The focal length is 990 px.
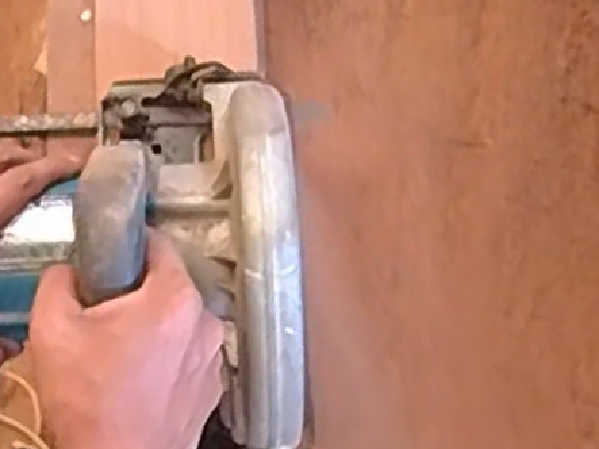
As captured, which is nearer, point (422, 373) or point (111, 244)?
point (111, 244)

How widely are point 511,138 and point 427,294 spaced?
14.6 centimetres

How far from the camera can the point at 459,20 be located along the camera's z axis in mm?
787

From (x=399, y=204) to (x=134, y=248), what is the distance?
0.318 meters

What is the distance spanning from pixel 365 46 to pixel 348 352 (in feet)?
0.771

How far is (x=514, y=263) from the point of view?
759mm

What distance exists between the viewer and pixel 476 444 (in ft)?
2.312

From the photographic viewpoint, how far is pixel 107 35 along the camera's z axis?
688mm

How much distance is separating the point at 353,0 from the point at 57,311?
419 mm

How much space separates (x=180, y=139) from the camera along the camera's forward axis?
0.668 metres

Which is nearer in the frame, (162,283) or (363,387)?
(162,283)

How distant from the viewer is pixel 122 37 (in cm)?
68.7

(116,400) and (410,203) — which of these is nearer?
(116,400)

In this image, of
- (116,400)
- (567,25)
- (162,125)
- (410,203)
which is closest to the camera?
(116,400)

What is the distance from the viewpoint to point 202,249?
20.85 inches

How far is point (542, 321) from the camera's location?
29.93 inches

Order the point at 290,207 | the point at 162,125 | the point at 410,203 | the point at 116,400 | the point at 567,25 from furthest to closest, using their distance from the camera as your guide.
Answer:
the point at 567,25, the point at 410,203, the point at 162,125, the point at 290,207, the point at 116,400

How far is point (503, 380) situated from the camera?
28.69 inches

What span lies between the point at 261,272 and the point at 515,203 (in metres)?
0.337

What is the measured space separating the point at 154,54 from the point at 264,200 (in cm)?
24.2

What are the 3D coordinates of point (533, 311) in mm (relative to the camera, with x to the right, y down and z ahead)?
(175, 65, 757)

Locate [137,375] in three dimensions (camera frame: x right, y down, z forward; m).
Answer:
(-0.071, 0.066, 0.431)

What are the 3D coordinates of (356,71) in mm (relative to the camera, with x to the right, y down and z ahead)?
(43, -117, 758)
